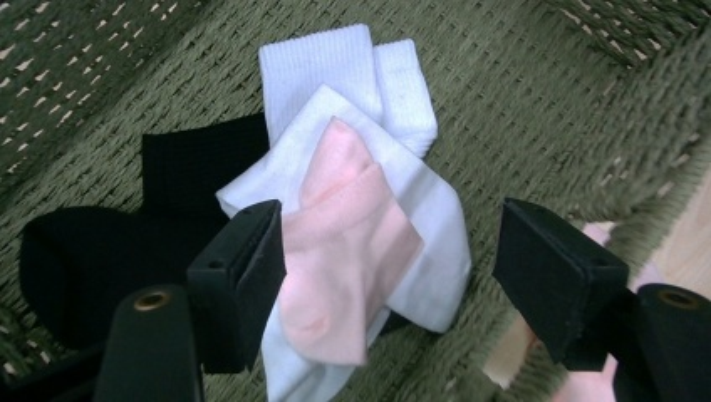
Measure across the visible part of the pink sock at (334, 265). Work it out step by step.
Actual size ≈ 9.5 cm
Edge pixels: (295, 347), (381, 171)
Apparent size = √((381 − 295)² + (347 − 171)²) = 196 px
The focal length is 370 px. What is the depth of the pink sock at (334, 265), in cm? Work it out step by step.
Depth = focal length × actual size / apparent size = 370 × 9.5 / 196 = 17.9 cm
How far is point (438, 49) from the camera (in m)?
0.243
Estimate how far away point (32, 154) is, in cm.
21.3
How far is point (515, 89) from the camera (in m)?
0.245
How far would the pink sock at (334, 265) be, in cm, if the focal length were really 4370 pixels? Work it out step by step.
Depth = focal length × actual size / apparent size = 4370 × 9.5 / 196 = 211.8 cm
